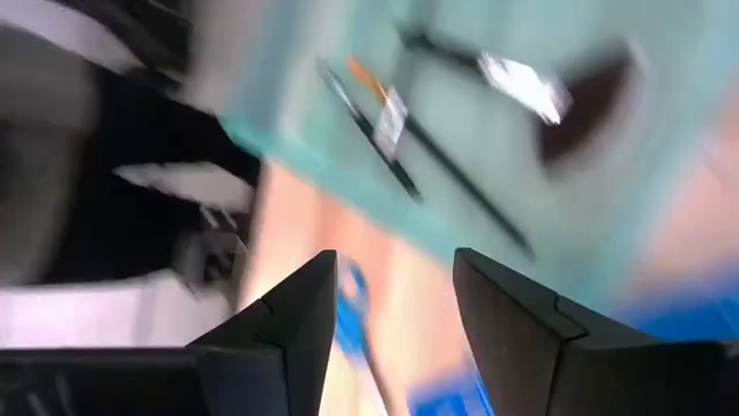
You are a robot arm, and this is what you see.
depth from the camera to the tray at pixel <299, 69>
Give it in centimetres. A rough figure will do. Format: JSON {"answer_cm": 30}
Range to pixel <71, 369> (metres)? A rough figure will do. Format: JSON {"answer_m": 0.04}
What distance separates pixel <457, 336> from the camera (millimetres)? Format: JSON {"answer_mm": 231}
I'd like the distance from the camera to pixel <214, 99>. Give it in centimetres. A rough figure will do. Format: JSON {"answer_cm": 177}
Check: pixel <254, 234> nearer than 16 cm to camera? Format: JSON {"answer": false}
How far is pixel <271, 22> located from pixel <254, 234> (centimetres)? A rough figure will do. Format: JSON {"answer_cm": 17}
